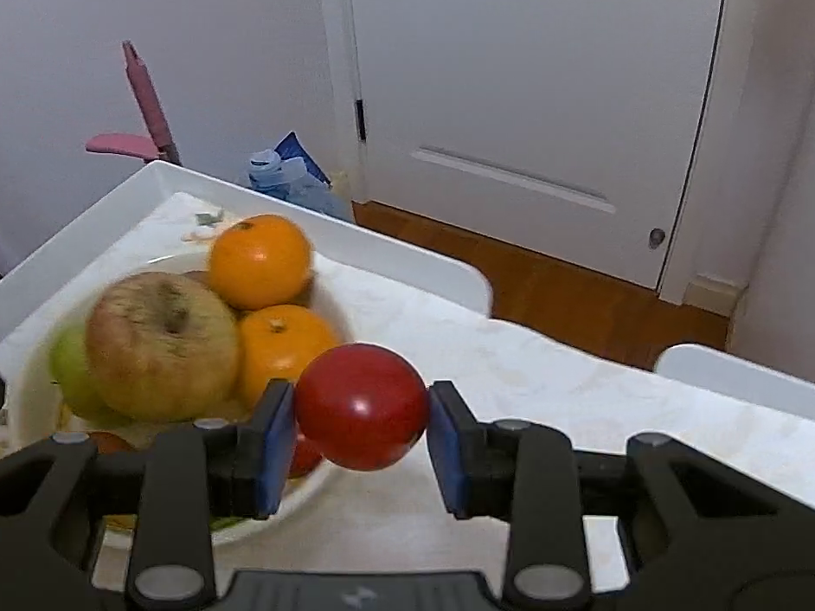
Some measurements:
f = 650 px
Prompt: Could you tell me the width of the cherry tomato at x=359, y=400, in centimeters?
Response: About 2.9 centimeters

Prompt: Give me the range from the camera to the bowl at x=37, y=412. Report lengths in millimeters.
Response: About 321 millimeters

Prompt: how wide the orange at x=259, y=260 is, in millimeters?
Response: About 54 millimeters

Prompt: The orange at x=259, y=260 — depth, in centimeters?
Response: About 33.1 centimeters

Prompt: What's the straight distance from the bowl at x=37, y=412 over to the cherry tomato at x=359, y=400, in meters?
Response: About 0.268 meters

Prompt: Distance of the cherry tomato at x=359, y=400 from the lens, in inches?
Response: About 5.1 inches

